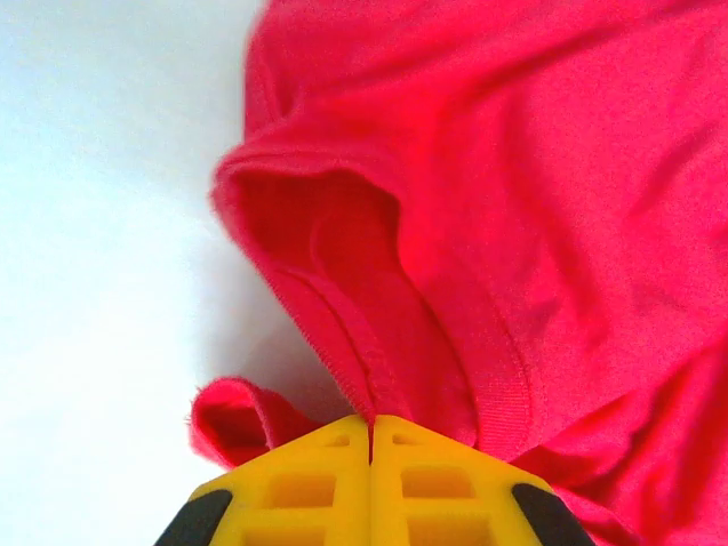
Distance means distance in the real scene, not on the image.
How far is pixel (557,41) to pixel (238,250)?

about 14.9 cm

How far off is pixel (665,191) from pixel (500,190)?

about 6.5 cm

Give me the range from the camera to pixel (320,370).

about 18.4 cm

